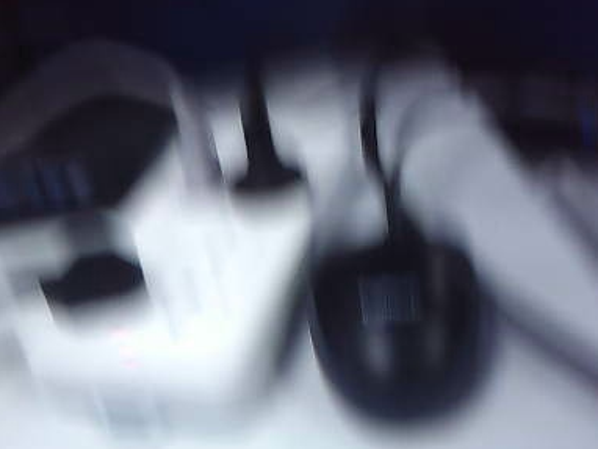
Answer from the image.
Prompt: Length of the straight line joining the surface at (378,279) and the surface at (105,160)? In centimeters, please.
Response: I'd say 25 centimeters.

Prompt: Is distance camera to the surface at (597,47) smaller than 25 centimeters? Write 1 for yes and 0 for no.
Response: 0

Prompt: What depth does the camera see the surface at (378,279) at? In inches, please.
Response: 10 inches, roughly.

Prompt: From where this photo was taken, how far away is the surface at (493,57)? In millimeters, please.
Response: The depth is 578 millimeters.

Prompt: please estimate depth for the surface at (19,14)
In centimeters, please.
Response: I'd estimate 46 centimeters.

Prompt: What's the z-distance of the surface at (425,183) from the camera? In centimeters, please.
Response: That's 38 centimeters.

